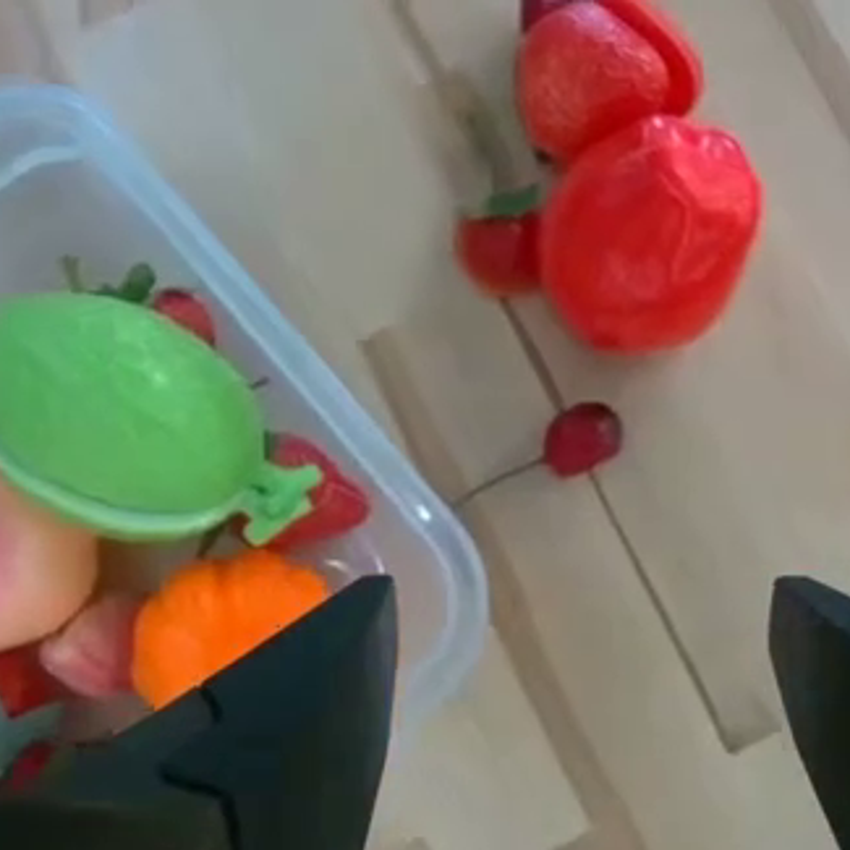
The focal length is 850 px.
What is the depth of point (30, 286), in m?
0.25
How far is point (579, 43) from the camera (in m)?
0.23
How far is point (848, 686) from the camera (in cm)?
8.8
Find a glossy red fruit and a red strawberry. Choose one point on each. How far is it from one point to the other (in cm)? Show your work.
Glossy red fruit: pixel (587, 430), depth: about 23.4 cm
Red strawberry: pixel (173, 302), depth: about 21.8 cm
Difference in the image plane: about 11.2 cm
Depth difference = 23.4 - 21.8 = 1.6 cm
Distance = sqrt(difference in the image plane^2 + depth difference^2) = sqrt(11.2^2 + 1.6^2) = 11.3 cm
